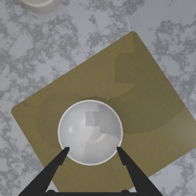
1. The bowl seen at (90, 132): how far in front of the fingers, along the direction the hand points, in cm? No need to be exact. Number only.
8
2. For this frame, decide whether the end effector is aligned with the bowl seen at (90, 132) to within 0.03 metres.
Yes
